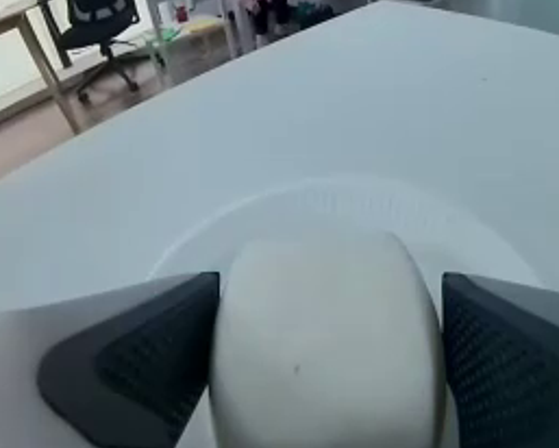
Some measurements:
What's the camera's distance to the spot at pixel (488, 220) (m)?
about 0.130 m
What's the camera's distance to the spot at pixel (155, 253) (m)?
about 0.160 m
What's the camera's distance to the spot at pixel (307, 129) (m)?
about 0.197 m
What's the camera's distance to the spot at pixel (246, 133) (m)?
about 0.207 m
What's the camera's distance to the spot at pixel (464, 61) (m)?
about 0.218 m
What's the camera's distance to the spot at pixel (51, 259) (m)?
about 0.167 m
